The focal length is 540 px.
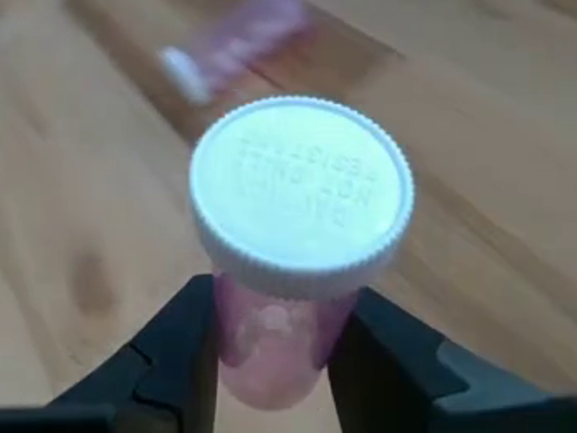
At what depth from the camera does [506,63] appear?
0.647 ft

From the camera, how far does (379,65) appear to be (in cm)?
21.5

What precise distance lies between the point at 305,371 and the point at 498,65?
148 millimetres

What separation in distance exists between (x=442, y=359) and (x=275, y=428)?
0.313 feet

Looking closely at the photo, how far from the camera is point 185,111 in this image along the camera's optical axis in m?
0.237

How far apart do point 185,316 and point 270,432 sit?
0.085 metres

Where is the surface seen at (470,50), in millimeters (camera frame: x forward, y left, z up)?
(206, -66, 61)

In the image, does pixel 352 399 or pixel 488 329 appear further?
pixel 488 329

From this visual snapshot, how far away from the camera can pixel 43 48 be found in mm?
307

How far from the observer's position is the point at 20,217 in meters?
0.235

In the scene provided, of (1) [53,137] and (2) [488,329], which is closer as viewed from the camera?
(2) [488,329]

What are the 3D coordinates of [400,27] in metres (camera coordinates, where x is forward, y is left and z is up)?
(0.223, -0.045, 0.077)

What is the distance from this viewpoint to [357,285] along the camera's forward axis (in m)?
0.062

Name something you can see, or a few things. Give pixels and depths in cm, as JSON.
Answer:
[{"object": "pink bottle", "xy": [290, 261], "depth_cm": 5.8}]

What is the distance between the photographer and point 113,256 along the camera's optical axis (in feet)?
0.676

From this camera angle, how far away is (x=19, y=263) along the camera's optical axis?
8.66 inches

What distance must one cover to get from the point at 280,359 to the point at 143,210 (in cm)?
14.0

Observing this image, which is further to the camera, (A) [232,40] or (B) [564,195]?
(A) [232,40]
